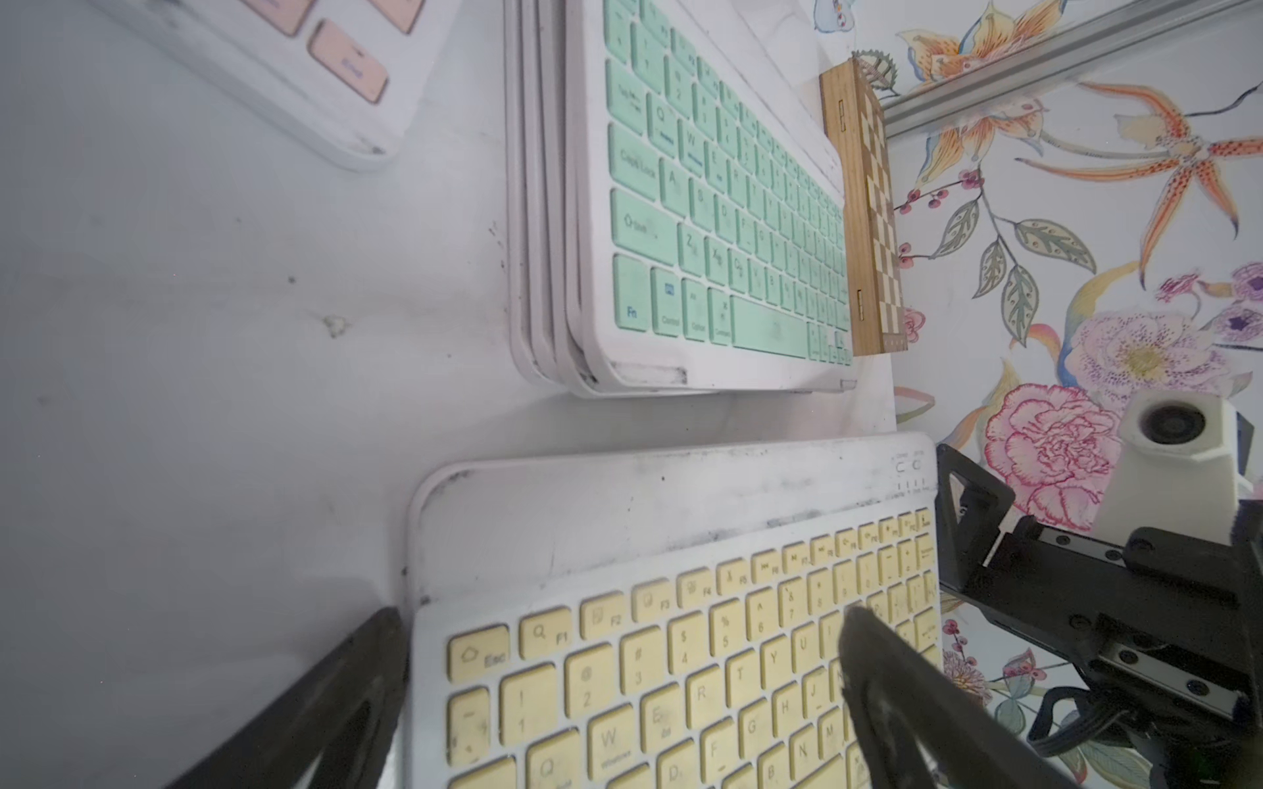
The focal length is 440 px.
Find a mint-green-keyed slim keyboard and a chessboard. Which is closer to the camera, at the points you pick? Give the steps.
Mint-green-keyed slim keyboard: pixel (712, 248), depth ≈ 15.5 cm
Chessboard: pixel (852, 108), depth ≈ 38.5 cm
Depths: 15.5 < 38.5
Closer to the camera: mint-green-keyed slim keyboard
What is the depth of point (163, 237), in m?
0.07
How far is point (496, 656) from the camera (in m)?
0.10
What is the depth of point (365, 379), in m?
0.10
